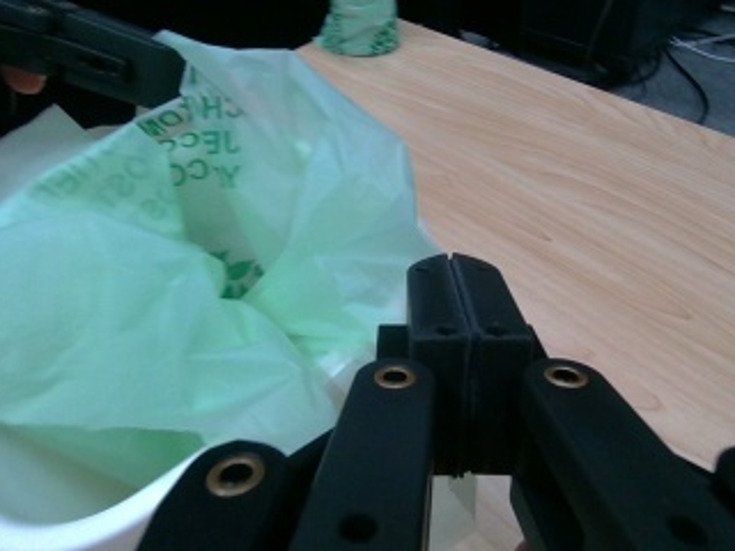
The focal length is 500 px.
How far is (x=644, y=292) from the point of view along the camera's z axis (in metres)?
0.294

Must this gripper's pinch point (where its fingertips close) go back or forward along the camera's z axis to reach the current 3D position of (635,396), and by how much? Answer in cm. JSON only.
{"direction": "forward", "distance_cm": 14.2}

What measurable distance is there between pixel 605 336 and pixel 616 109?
247mm

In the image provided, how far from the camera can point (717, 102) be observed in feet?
4.600

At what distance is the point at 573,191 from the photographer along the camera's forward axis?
362mm

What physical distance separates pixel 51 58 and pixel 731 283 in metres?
0.355

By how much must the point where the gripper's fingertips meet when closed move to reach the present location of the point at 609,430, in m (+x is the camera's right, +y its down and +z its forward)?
(0.014, 0.010, -0.052)

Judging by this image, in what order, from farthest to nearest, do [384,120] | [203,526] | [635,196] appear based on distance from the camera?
1. [384,120]
2. [635,196]
3. [203,526]

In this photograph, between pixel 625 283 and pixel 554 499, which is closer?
pixel 554 499

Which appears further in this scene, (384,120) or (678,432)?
(384,120)

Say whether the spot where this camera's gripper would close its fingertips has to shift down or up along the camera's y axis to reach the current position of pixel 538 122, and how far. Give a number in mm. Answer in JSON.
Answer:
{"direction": "up", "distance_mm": 143}

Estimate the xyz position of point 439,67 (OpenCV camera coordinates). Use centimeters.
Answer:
(7.7, -21.9, 51.9)

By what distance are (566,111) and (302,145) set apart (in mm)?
338

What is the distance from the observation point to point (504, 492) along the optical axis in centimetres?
23.4

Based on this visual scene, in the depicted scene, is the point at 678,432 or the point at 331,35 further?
the point at 331,35

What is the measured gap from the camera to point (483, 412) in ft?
0.264

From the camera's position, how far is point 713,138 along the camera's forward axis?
378 millimetres

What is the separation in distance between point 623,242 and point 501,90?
21.9 cm

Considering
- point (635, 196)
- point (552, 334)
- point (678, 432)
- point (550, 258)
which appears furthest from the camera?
point (635, 196)

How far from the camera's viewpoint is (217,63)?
0.584 ft

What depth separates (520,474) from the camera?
0.077 meters

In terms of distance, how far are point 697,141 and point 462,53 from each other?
25.8 centimetres

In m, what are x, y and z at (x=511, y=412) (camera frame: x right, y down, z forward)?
(0.024, 0.022, 0.080)

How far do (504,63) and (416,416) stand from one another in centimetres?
52.2

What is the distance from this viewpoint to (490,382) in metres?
0.079

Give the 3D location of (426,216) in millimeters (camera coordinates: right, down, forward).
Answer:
(44, -43, 369)

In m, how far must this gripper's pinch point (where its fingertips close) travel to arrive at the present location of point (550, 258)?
0.238
